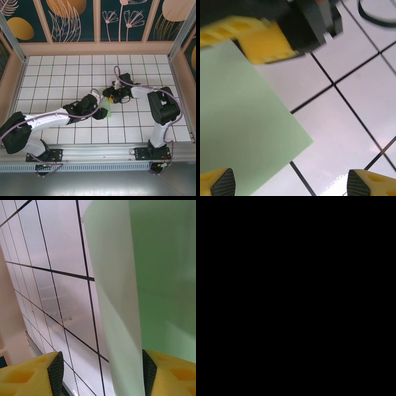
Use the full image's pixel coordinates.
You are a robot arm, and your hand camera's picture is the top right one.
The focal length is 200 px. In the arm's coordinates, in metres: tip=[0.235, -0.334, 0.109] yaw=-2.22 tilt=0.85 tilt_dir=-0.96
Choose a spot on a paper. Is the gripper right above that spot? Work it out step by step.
Paper: pixel (215, 111)
Where the gripper would land: (256, 176)
Gap right in the image ≈ -0.043 m
Gap up in the image ≈ 0.060 m
Image right, in the arm's axes = (cos(yaw), sin(yaw)) = (cos(-2.22), sin(-2.22)) = (-0.605, -0.797)
Image up, in the arm's axes = (-sin(yaw), cos(yaw)) = (0.797, -0.605)
Move = gap right × image right + gap up × image up = -0.043 × (-0.605, -0.797) + 0.060 × (0.797, -0.605) = (0.074, -0.002) m
Goal = tip + move = (0.235, -0.334) + (0.074, -0.002) = (0.309, -0.336) m
Length of the move = √(0.074² + (-0.002)²) = 0.074 m
Lined up (within 0.02 m)? 0.074 ≥ 0.02, so no
